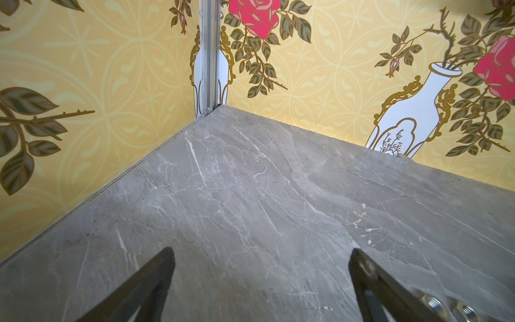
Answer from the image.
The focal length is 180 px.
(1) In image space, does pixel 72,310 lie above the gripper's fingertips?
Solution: No.
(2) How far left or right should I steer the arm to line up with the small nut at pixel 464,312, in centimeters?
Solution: My estimate is 22.7 centimeters to the right.
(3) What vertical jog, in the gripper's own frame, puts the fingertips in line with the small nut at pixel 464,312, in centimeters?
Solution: Go 14.6 centimeters down.
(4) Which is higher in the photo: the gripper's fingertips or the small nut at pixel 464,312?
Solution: In the photo, the gripper's fingertips appear higher than the small nut at pixel 464,312.
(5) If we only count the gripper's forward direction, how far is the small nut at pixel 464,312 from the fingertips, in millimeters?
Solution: That'd be 41 millimeters.
